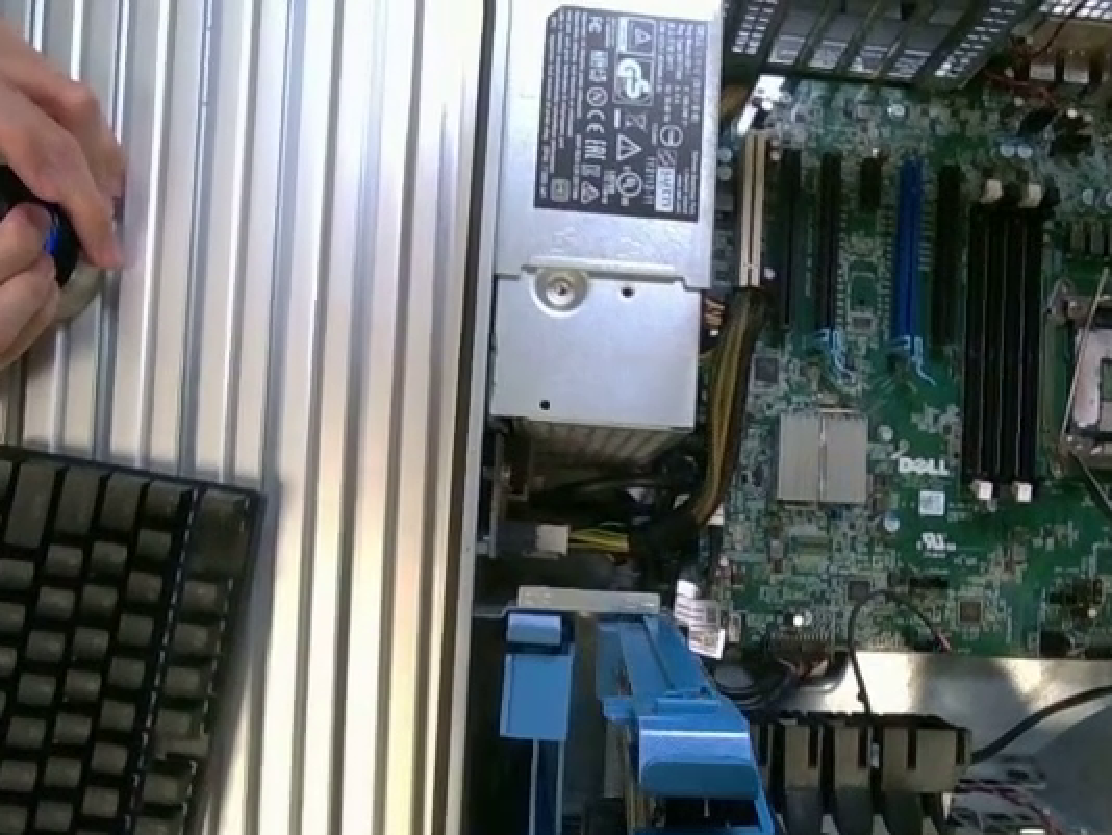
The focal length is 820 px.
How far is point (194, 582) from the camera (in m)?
0.361
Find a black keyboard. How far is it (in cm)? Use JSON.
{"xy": [100, 573], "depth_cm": 35.6}
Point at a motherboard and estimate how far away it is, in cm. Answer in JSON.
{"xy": [1013, 405], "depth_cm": 40.3}
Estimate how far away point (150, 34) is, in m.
0.401
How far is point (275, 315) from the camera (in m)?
0.402
